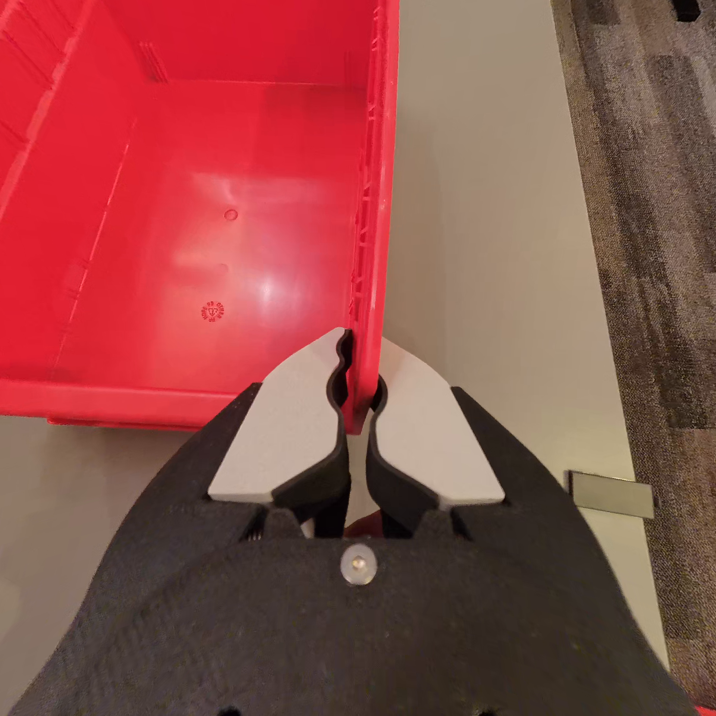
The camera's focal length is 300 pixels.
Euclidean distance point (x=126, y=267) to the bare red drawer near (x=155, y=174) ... 7.7 centimetres
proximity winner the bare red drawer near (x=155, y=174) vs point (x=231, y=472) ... point (x=231, y=472)
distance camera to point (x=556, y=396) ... 18.6 centimetres
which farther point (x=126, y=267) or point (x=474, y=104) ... point (x=474, y=104)
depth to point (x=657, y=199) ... 103.9 centimetres
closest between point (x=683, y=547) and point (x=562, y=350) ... point (x=562, y=350)
